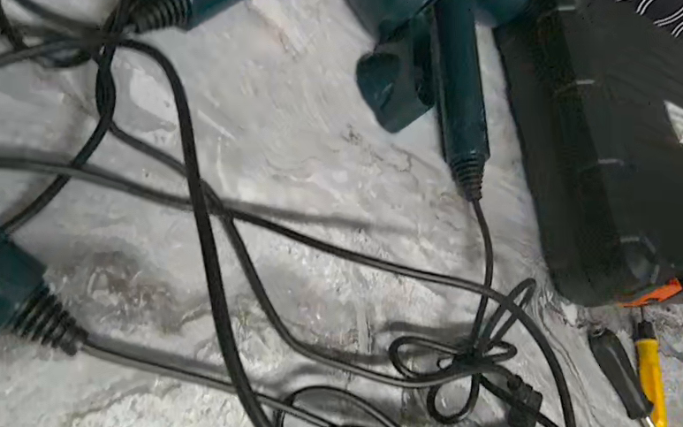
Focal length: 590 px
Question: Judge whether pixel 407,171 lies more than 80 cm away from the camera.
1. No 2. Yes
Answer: 1. No

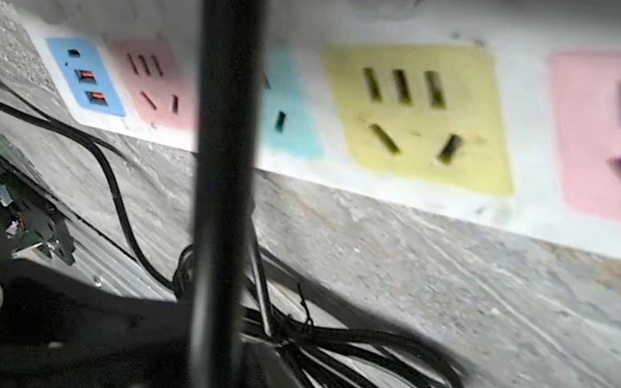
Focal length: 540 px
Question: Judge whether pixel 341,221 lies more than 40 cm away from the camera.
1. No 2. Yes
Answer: 1. No

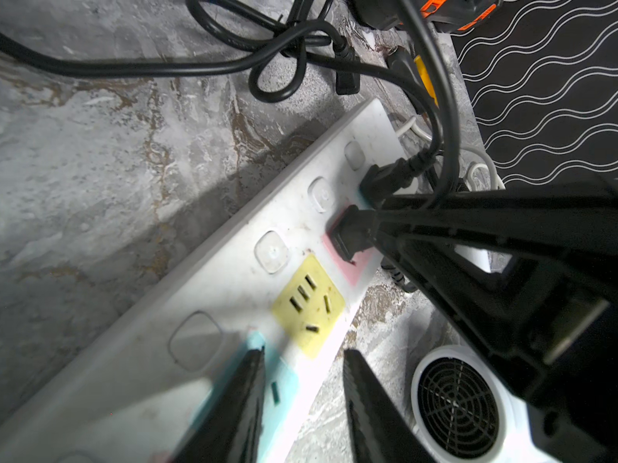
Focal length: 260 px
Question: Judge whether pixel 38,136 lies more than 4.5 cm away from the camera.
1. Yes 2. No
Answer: 1. Yes

